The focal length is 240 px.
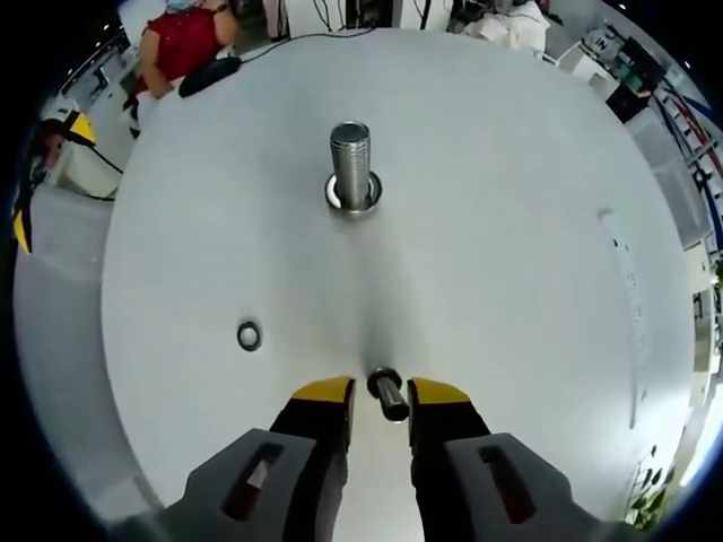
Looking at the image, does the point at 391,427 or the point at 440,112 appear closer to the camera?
the point at 391,427

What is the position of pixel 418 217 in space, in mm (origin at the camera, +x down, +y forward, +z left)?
(-41, 161, -34)

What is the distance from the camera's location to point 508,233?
16.2 cm

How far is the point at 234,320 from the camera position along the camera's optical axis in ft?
0.46

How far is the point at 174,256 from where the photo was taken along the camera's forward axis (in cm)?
15.0

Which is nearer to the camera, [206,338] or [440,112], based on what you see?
[206,338]

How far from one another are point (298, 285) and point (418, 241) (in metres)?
0.08

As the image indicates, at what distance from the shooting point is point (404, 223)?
16.0cm

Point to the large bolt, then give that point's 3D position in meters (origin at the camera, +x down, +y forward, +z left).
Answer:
[351, 168], at (-0.054, 0.111, 0.009)

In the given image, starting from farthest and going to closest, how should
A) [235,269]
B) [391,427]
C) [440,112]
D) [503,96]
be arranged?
[503,96] → [440,112] → [235,269] → [391,427]

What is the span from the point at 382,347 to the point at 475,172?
157 millimetres

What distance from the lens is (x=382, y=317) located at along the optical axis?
145 millimetres

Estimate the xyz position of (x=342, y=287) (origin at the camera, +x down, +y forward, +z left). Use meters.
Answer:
(0.007, 0.149, 0.017)

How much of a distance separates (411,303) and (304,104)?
0.21 metres

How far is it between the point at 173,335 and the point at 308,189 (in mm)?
158

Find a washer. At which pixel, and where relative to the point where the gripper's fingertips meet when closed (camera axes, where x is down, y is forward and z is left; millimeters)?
[247, 335], offset (-23, 14, 84)

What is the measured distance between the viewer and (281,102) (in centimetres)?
19.2

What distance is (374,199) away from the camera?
5.66 inches

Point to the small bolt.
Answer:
(390, 399)

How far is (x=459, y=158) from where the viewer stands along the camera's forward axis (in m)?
0.18
